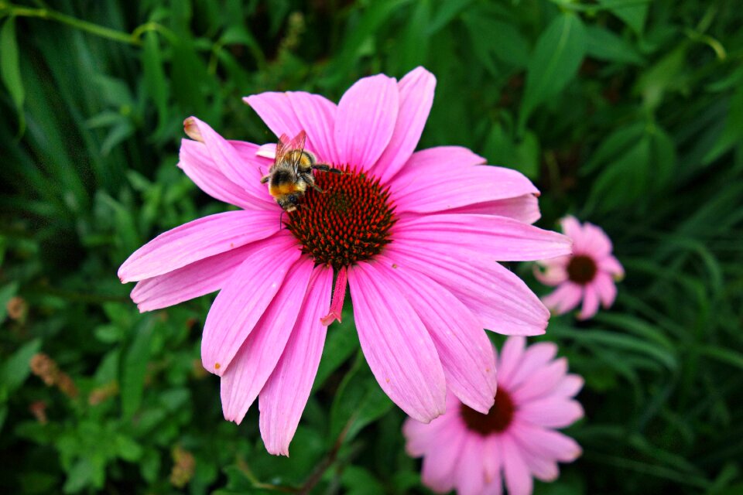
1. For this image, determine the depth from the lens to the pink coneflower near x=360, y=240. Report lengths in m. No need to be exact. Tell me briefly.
I'd say 0.16m.
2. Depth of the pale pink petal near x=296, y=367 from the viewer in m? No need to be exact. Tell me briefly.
About 0.13m.
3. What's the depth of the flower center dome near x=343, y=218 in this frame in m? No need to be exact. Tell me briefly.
About 0.15m from the camera.
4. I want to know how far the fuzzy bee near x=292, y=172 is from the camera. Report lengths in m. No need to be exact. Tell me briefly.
0.15m.
